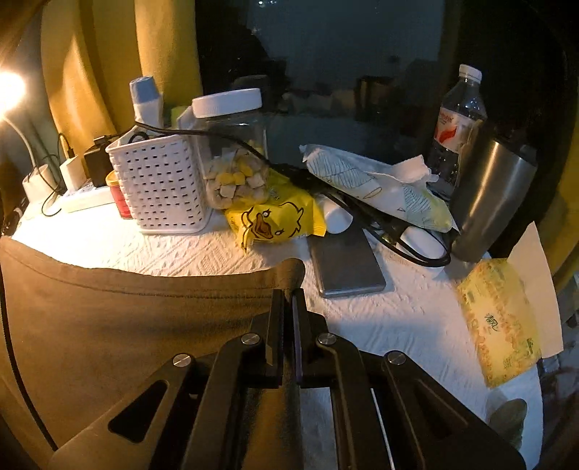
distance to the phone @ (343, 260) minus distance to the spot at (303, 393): 0.08 metres.
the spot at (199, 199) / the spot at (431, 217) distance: 0.25 metres.
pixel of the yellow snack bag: (274, 221)
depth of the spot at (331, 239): 0.23 metres.
